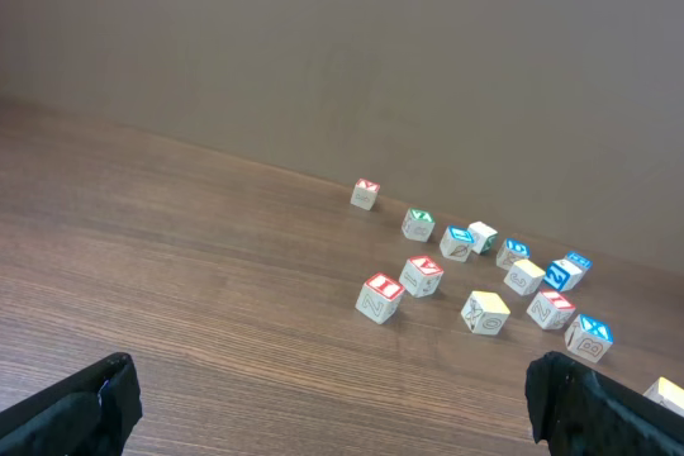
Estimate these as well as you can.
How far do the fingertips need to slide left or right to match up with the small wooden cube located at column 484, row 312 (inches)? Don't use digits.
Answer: five inches right
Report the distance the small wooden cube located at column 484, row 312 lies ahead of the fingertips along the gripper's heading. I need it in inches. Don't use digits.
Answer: ten inches
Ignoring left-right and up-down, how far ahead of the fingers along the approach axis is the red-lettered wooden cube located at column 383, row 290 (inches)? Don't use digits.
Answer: nine inches
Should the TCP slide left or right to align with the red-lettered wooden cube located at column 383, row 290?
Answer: right
